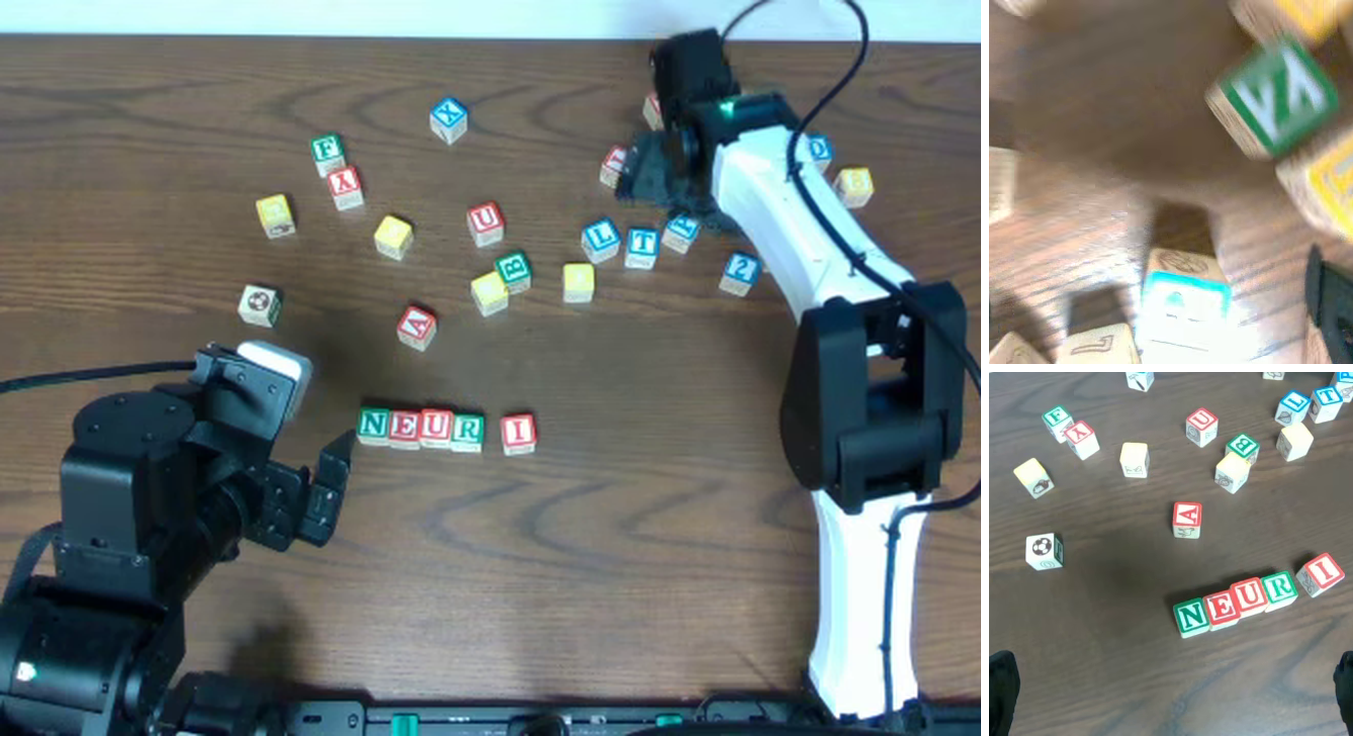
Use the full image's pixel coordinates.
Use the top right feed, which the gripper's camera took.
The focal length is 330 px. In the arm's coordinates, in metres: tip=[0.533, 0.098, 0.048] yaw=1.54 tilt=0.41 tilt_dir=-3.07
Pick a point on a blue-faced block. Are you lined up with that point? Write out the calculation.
Blue-faced block: pixel (1185, 297)
Where the gripper would land: (1143, 275)
Error right in the image ≈ 0.015 m
Error up in the image ≈ -0.007 m
Image right, in the arm's axes = (cos(yaw), sin(yaw)) = (cos(1.54), sin(1.54)) = (0.031, 1.000)
Image up, in the arm's axes = (-sin(yaw), cos(yaw)) = (-1.000, 0.031)
Move = error right × image right + error up × image up = 0.015 × (0.031, 1.000) + (-0.007) × (-1.000, 0.031) = (0.007, 0.015) m
Goal = tip + move = (0.533, 0.098) + (0.007, 0.015) = (0.540, 0.113) m
Distance to move = √(0.007² + 0.015²) = 0.017 m
Lined up (within 0.02 m)? 0.017 < 0.02, so yes
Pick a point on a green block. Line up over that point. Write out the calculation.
Green block: pixel (1272, 96)
Where the gripper would land: (1143, 275)
Error right in the image ≈ 0.043 m
Error up in the image ≈ 0.063 m
Image right, in the arm's axes = (cos(yaw), sin(yaw)) = (cos(1.54), sin(1.54)) = (0.031, 1.000)
Image up, in the arm's axes = (-sin(yaw), cos(yaw)) = (-1.000, 0.031)
Move = error right × image right + error up × image up = 0.043 × (0.031, 1.000) + 0.063 × (-1.000, 0.031) = (-0.062, 0.045) m
Goal = tip + move = (0.533, 0.098) + (-0.062, 0.045) = (0.471, 0.143) m
Distance to move = √((-0.062)² + 0.045²) = 0.077 m
Lined up before the move (within 0.02 m)? 0.077 ≥ 0.02, so no
